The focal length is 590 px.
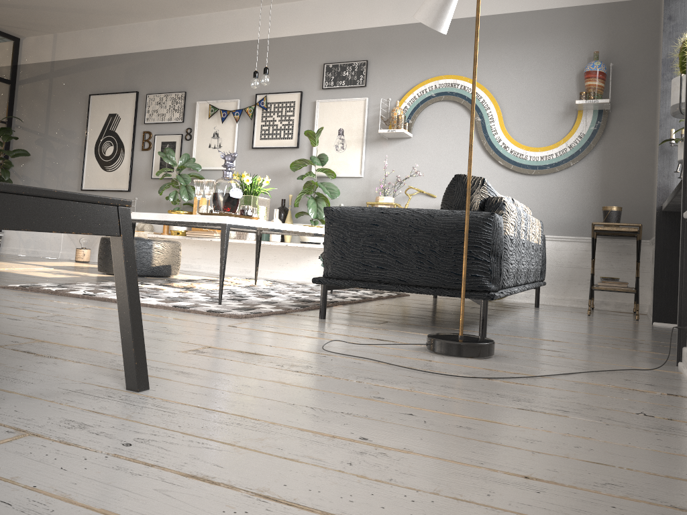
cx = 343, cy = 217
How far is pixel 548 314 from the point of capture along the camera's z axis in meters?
4.19

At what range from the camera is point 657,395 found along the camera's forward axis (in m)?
1.74

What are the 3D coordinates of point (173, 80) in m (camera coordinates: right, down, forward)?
(-2.02, -1.62, 7.06)

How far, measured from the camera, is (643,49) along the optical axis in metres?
4.96

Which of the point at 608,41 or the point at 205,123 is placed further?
the point at 205,123

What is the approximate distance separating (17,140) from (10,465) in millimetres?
8360

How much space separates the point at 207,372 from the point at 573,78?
14.9 ft

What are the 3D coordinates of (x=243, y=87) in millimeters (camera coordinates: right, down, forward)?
(-1113, -1446, 6628)

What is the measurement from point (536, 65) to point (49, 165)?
6.19m

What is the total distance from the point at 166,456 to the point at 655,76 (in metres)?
5.09

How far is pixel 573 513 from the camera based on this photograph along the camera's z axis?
88 centimetres

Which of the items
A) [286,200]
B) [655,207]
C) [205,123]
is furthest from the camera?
[205,123]

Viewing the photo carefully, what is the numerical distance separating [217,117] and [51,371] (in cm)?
542

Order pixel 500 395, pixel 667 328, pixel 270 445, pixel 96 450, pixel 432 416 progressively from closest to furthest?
pixel 96 450, pixel 270 445, pixel 432 416, pixel 500 395, pixel 667 328

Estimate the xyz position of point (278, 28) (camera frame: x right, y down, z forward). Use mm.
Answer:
(-708, -2063, 6495)

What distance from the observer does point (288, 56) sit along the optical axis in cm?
641

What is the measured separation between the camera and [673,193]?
3.16 meters

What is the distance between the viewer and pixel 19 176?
26.5ft

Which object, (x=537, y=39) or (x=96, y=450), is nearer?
(x=96, y=450)

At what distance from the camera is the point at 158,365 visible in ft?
5.60

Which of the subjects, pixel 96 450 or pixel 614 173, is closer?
pixel 96 450

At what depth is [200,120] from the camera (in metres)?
6.82

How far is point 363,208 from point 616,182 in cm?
296
